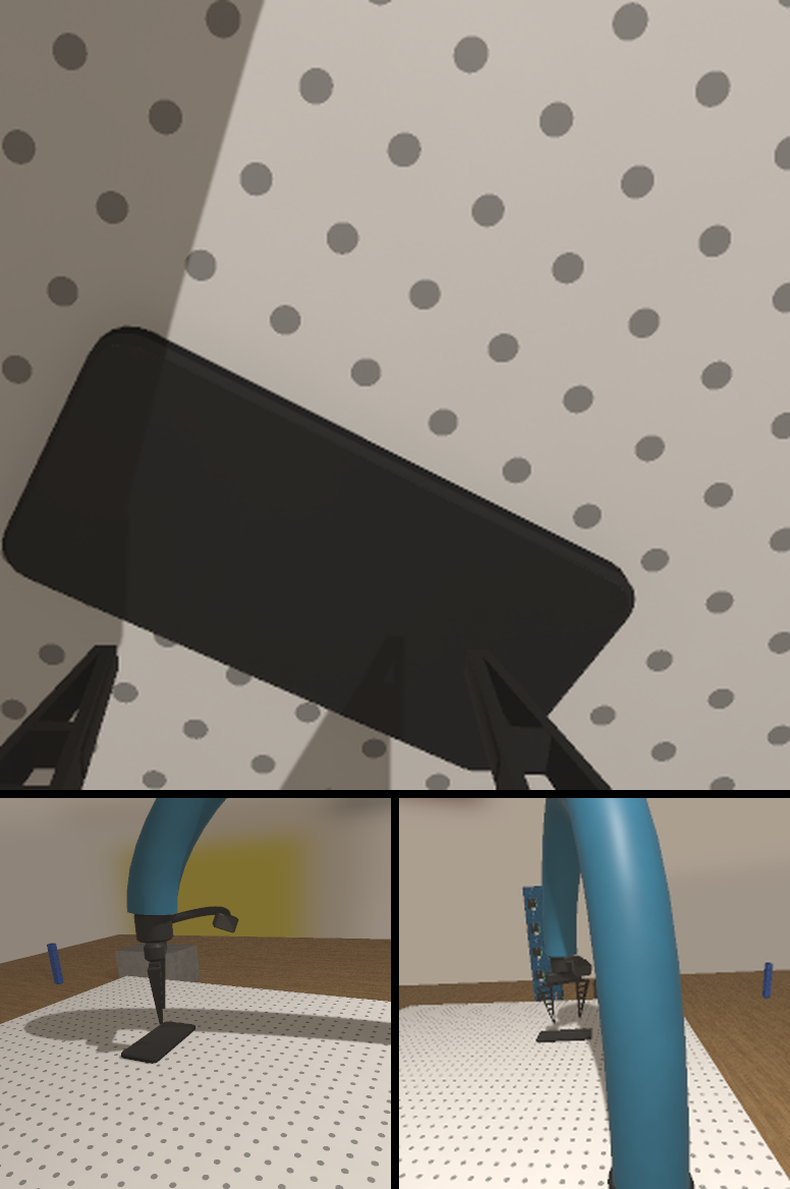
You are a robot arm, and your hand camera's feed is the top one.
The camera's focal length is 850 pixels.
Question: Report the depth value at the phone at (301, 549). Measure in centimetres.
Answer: 20.2 centimetres from the camera.

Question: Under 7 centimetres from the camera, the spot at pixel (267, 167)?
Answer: No

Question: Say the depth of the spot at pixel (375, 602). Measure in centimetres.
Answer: I'd say 20.9 centimetres.

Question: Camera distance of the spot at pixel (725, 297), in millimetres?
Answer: Maybe 197 millimetres.

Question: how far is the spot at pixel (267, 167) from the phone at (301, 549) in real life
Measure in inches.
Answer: About 3.5 inches.

